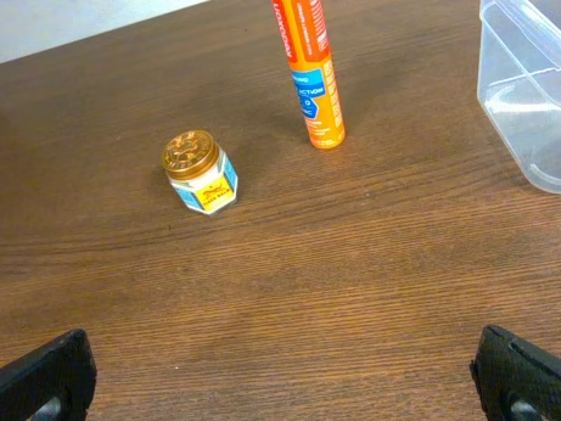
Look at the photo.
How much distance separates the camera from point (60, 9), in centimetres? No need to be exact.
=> It's 57 cm away.
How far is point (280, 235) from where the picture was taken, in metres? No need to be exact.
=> Roughly 0.27 m from the viewpoint.
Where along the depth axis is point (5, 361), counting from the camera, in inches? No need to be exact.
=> 10 in or so.
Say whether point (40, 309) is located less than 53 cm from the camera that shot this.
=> yes
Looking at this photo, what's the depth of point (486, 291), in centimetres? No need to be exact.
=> 21 cm.
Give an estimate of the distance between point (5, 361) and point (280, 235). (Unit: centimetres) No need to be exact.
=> Looks like 20 cm.
